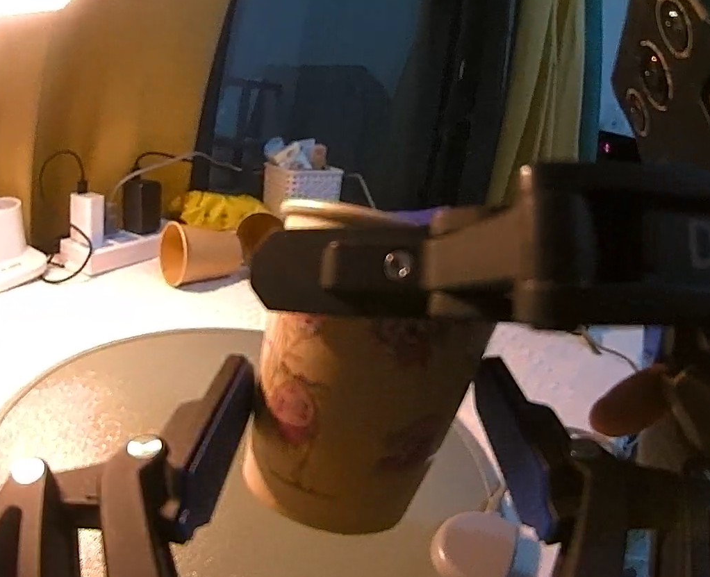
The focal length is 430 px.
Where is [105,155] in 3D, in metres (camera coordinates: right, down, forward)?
(-0.314, -0.161, 0.450)

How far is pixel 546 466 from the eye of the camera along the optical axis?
7.1cm

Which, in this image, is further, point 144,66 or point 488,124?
point 488,124

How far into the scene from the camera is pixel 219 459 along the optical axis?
0.286 ft

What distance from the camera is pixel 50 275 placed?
0.388 m

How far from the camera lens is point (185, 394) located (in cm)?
26.9

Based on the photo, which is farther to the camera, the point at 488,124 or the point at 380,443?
the point at 488,124

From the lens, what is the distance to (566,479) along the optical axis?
0.069 metres

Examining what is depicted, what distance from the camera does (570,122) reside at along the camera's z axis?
108.2 cm

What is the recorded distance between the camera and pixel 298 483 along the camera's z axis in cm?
10.0

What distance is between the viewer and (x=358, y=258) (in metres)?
0.078

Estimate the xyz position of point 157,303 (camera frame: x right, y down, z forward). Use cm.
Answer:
(-19.5, 1.7, 39.0)

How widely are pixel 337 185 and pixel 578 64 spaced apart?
958mm

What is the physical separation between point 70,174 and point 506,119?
42.49 inches

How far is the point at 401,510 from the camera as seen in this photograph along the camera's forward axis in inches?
4.33

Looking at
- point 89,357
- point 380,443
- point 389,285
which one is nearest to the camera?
point 389,285

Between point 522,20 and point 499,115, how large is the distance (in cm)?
30.5

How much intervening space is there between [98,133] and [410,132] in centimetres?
98.0

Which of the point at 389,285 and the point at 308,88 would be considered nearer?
the point at 389,285

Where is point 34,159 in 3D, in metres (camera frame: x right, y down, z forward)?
(-0.377, -0.143, 0.378)

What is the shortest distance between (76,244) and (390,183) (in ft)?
3.244

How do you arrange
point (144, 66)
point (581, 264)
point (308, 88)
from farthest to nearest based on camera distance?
point (308, 88) → point (144, 66) → point (581, 264)

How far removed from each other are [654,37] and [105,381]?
343 millimetres
